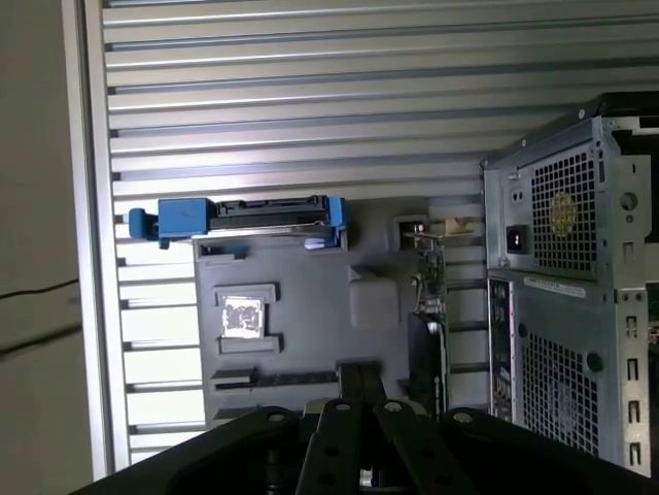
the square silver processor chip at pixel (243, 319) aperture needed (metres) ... 0.037
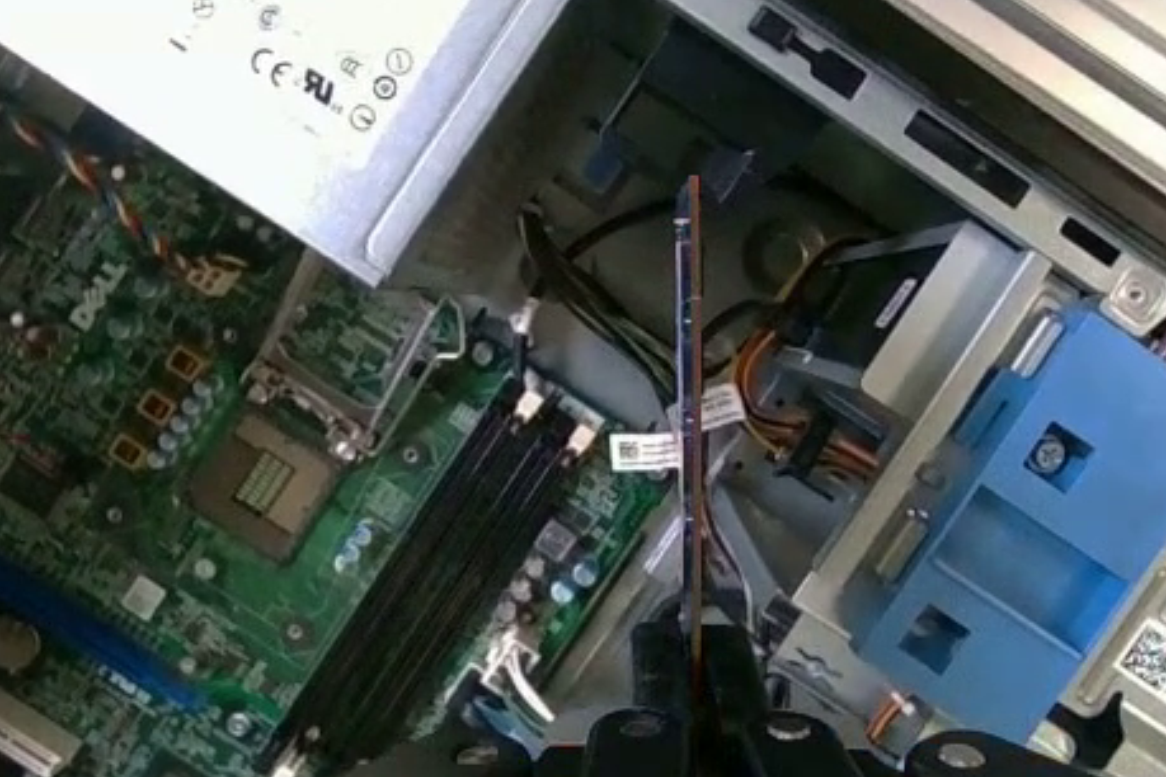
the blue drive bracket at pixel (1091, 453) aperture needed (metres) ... 0.040
